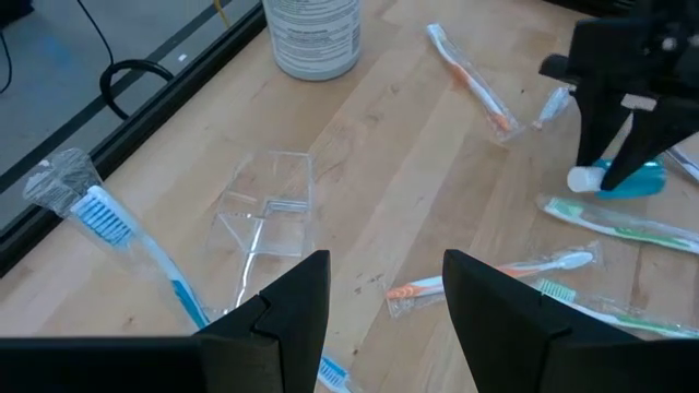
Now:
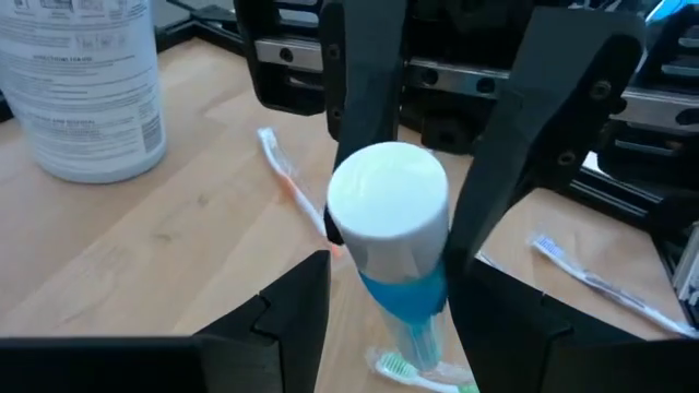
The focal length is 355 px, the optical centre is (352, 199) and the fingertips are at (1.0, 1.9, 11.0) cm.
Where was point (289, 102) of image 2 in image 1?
out of view
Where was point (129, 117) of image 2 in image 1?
[347, 24]
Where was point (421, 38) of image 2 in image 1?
out of view
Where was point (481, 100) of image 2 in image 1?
out of view
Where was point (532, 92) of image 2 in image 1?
out of view
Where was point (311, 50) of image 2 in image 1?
out of view
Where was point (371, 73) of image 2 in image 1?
out of view
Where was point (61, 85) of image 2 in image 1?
[311, 4]
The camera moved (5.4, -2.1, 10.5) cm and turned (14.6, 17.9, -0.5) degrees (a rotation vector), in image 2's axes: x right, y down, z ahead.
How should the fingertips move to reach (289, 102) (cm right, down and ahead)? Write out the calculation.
Same point in image 1: out of view, so can't triangulate
Estimated depth ≈ 16.9 cm
Right of the camera = (x − centre x) × depth ÷ focal length = (289 − 352) × 16.9 ÷ 355 = -3.0 cm
Down from the camera = (y − centre y) × depth ÷ focal length = (102 − 199) × 16.9 ÷ 355 = -4.6 cm
From the fingertips = (right, down, depth) − fingertips = (-3.0, -4.6, 16.9) − (1.0, 1.9, 11.0) = (-4.0, -6.5, 5.9) cm
Between the fingers? no
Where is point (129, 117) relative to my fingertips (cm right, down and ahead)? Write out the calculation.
Same point in image 1: (347, 24)
Lens distortion: small
Corrected for the turn = (347, 24) rotated by (-14.6, -17.9, 0.5) degrees = (238, 120)
Parallax in x = 238 − 129 = 109 px
Pixels from centre = 238 − 352 = -114 px
Depth = (focal length × move right − pixels from centre × move ahead) ÷ parallax = (355 × 5.4 − (-114) × 10.5) ÷ 109 = (1917 − (-1197)) ÷ 109 = 3114 ÷ 109 = 28.6 cm
Right of the camera ≈ -18.2 cm
Down from the camera ≈ -6.7 cm
From the fingertips = (right, down, depth) − fingertips = (-18.2, -6.7, 28.6) − (1.0, 1.9, 11.0) = (-19.2, -8.6, 17.6) cm
Between the fingers? no
